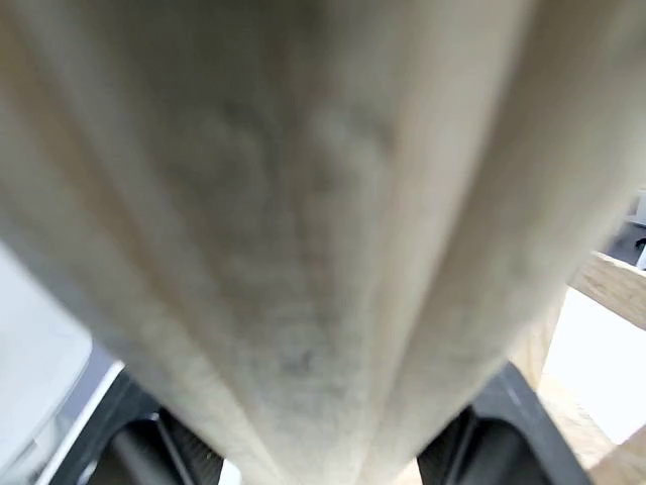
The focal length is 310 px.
The surface at 542,119: less than 0.02 m from camera? No
How far off is the surface at 174,173 from whoever took this picture? No need to be exact. 0.04 m.
Say whether the surface at 209,133 is located less than 0.02 m from the camera that shot this. No
Distance between the surface at 552,204 and the surface at 209,133 please
No need to be exact. 0.05 m or so.
